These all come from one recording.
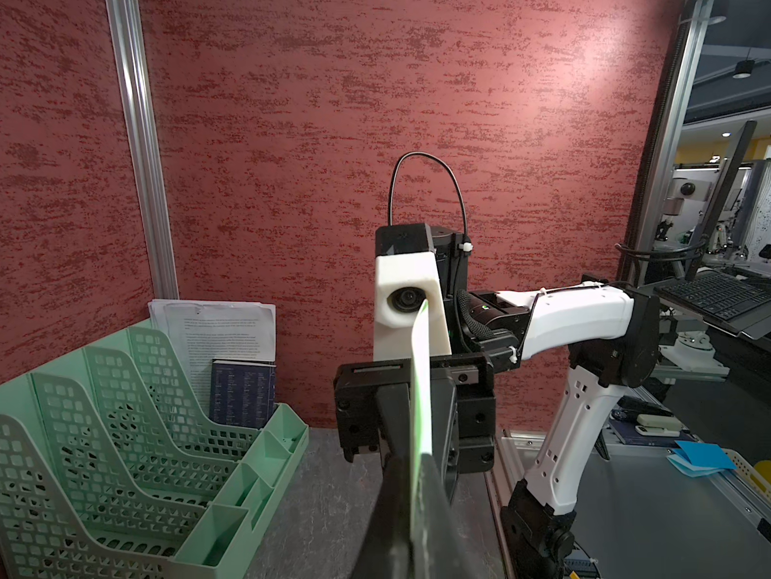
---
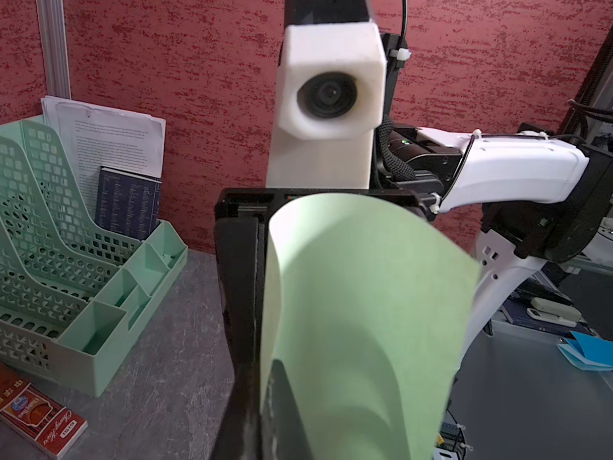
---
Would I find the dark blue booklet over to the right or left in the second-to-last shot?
left

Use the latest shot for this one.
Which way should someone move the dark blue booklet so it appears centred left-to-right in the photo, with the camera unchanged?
right

